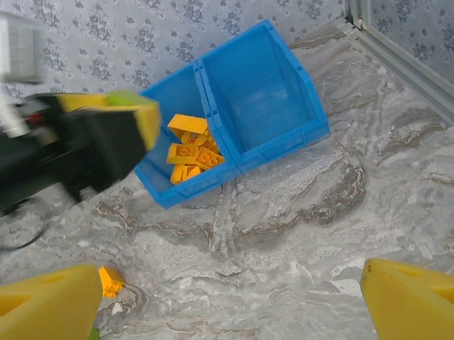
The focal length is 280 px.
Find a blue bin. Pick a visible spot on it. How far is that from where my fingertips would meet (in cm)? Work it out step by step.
Where the fingertips would meet: at (231, 275), depth ~ 9.3 cm
Blue bin: at (265, 113), depth ~ 53.9 cm
Forward = object depth - fingertip depth = 53.9 - 9.3 = 44.6 cm
Right of the fingertips ~ 7.2 cm
Down from the fingertips ~ -14.6 cm
Total distance = sqrt(forward**2 + right**2 + down**2) = sqrt(44.6**2 + 7.2**2 + (-14.6)**2) = 47.5 cm
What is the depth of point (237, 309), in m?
0.376
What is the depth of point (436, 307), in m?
0.062
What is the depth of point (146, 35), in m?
0.556
